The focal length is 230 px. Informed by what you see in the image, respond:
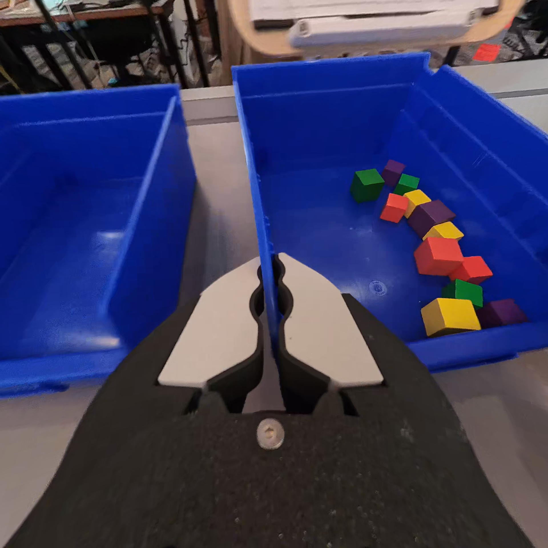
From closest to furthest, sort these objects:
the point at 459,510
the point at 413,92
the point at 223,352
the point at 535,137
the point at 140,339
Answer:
the point at 459,510
the point at 223,352
the point at 140,339
the point at 535,137
the point at 413,92

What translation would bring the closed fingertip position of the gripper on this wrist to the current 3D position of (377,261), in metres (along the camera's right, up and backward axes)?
(0.105, 0.003, -0.086)

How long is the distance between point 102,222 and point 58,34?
100.5 cm

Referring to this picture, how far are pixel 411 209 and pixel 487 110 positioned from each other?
0.302 ft

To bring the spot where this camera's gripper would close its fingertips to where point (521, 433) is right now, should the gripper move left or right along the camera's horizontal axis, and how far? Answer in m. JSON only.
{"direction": "right", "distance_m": 0.168}

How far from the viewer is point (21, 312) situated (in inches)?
8.57

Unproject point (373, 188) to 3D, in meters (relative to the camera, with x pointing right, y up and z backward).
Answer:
(0.111, 0.095, -0.255)

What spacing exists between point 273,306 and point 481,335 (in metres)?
0.130

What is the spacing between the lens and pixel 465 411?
163 millimetres

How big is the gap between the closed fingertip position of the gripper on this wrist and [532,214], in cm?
19.6

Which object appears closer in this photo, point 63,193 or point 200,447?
point 200,447

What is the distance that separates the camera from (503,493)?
5.47 inches

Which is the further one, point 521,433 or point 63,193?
point 63,193

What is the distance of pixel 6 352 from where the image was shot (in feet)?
0.645

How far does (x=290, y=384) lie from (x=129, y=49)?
2.875 m

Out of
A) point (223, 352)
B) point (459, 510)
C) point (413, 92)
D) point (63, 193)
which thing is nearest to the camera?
point (459, 510)

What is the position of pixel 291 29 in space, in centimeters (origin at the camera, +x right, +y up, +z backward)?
(1.9, 27.1, -25.5)

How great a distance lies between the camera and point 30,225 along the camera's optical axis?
0.904 ft

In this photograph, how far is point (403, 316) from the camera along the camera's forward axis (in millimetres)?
199

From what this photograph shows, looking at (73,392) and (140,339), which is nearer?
(140,339)

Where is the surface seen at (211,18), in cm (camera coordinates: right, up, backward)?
(-39.8, 163.7, -147.4)

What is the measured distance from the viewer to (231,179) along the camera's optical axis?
32.6 cm

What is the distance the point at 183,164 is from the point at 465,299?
29.9 cm

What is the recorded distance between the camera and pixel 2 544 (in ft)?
0.440

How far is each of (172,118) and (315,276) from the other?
0.222 meters

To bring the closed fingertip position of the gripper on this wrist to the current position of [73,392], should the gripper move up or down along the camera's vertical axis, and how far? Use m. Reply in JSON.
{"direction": "down", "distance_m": 0.102}

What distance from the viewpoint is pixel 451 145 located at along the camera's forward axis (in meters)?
0.227
